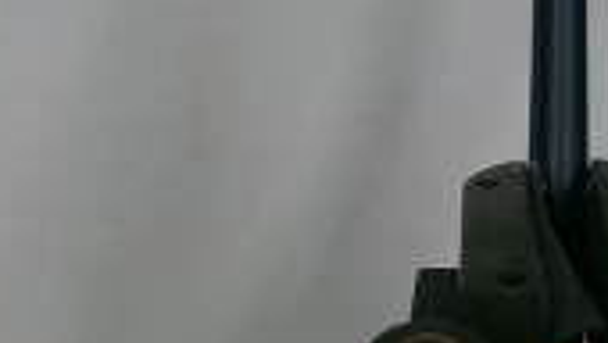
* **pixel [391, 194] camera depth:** 17.1 cm.
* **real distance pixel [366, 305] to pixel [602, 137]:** 6.4 cm.
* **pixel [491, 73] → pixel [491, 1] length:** 1.6 cm.
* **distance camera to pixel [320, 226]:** 17.4 cm.
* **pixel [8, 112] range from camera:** 18.4 cm.
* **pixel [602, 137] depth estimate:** 16.3 cm.
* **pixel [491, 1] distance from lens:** 16.6 cm.
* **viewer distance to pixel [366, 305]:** 17.3 cm.
